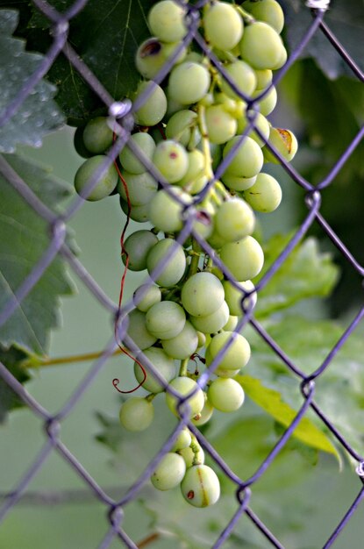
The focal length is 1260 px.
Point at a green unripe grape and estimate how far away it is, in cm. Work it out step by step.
Position in the image: (170, 265)
Opposite edges: (164, 238), (169, 286)
Size in the image = √((169 − 164)² + (286 − 238)²) = 48 px
Actual size ≈ 1.6 cm
Depth = focal length × actual size / size in the image = 1260 × 1.6 / 48 = 42.0 cm
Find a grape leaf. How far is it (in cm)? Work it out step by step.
Position in the image: (285, 414)
Opposite edges: (238, 375), (339, 457)
Size in the image = √((339 − 238)² + (457 − 375)²) = 130 px
Actual size ≈ 5.2 cm
Depth = focal length × actual size / size in the image = 1260 × 5.2 / 130 = 50.4 cm
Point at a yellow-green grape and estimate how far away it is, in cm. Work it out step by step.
Position in the image: (159, 366)
Opposite edges: (146, 390), (161, 349)
Size in the image = √((161 − 146)² + (390 − 349)²) = 44 px
Actual size ≈ 1.5 cm
Depth = focal length × actual size / size in the image = 1260 × 1.5 / 44 = 43.0 cm
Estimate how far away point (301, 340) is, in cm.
62.9
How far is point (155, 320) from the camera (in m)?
0.415
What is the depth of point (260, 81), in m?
0.425
